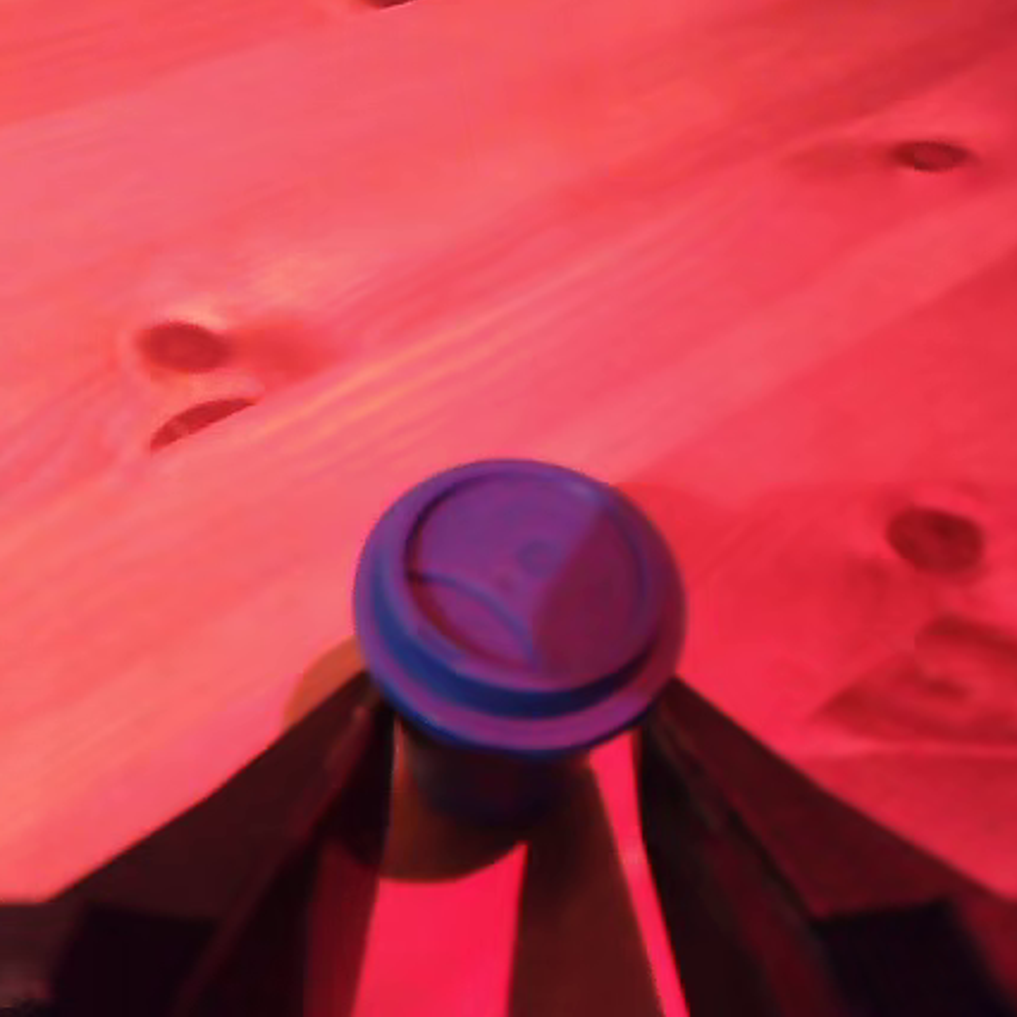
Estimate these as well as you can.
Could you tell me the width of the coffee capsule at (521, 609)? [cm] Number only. 3.1
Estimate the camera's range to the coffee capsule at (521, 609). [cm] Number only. 10.2
